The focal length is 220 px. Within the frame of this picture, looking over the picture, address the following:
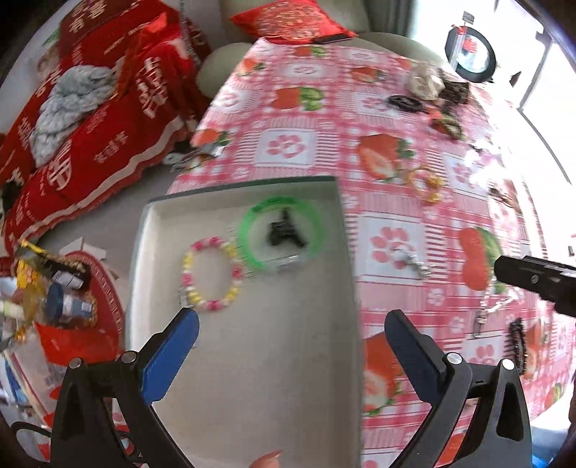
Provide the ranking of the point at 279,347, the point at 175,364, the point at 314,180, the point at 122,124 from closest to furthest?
the point at 175,364 → the point at 279,347 → the point at 314,180 → the point at 122,124

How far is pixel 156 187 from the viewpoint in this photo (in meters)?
0.94

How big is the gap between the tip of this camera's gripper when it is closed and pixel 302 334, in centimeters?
6.5

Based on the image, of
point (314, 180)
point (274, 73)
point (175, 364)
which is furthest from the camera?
point (274, 73)

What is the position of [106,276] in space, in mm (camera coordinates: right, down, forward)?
(-499, 81, 447)

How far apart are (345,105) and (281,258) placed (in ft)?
0.86

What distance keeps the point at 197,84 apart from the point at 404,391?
0.87 metres

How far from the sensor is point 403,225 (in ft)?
0.70

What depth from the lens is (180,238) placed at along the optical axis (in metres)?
0.22

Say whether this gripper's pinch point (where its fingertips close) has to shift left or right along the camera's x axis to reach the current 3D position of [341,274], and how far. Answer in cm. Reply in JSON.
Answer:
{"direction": "right", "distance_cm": 4.5}

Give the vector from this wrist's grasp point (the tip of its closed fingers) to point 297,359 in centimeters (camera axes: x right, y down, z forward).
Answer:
(0.6, 6.2, 4.2)

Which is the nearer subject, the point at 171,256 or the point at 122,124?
the point at 171,256

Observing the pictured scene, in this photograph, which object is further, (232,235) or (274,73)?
(274,73)

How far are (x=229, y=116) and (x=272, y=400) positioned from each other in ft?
1.25

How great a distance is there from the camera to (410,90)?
29.2 cm

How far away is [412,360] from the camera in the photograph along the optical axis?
7.2 centimetres

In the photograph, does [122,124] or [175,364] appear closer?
[175,364]

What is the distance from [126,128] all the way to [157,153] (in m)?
0.20

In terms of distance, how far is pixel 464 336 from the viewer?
0.16 m

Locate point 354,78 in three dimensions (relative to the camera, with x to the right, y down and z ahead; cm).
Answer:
(12.1, -32.0, 32.3)

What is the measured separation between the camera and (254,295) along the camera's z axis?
195 millimetres

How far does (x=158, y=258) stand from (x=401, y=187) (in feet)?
0.95

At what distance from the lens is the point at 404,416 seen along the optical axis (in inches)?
5.75

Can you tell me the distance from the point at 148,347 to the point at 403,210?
0.25 m

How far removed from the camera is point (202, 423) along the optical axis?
15.2cm

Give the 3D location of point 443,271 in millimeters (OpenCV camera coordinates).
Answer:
(159, 26, 191)

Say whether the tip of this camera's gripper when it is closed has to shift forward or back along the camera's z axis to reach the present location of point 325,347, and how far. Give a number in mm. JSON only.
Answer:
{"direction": "forward", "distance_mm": 44}
